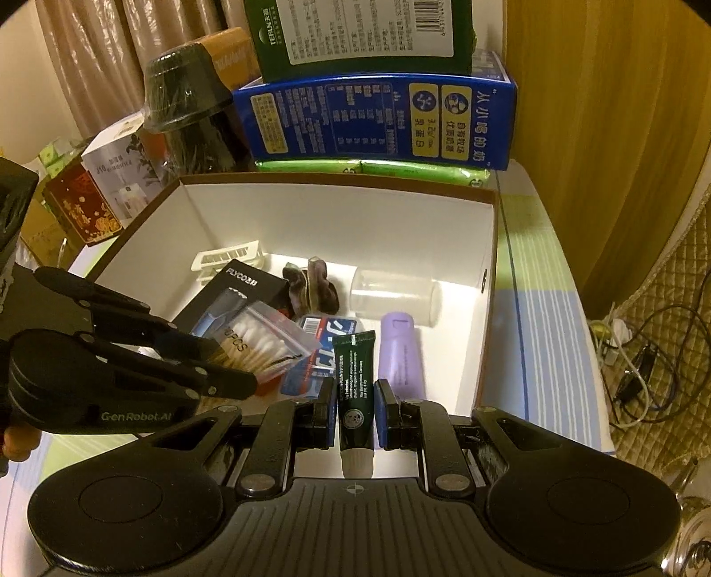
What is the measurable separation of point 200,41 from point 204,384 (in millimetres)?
359

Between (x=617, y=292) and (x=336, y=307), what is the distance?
2.553 feet

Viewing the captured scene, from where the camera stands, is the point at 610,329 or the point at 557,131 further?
the point at 610,329

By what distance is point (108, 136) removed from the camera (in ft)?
1.09

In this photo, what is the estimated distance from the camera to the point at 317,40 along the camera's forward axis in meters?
0.22

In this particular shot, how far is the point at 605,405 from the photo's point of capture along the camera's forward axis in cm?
22.5

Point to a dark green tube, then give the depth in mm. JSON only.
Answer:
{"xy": [354, 391], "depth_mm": 133}

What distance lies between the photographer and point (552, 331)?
10.89 inches

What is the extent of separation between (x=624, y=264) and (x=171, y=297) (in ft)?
2.95

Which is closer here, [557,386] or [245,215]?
[557,386]

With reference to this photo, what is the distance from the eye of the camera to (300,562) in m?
0.04

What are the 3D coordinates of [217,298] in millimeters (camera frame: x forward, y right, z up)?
(292, -127, 8)

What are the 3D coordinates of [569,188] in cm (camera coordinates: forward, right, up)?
(48.3, 38.8, 21.6)

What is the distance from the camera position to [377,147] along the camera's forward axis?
297 mm

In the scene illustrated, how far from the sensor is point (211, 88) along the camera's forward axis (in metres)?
0.27

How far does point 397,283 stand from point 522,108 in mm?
362

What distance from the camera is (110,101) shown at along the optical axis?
42.68 inches

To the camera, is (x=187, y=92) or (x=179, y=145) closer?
(x=187, y=92)
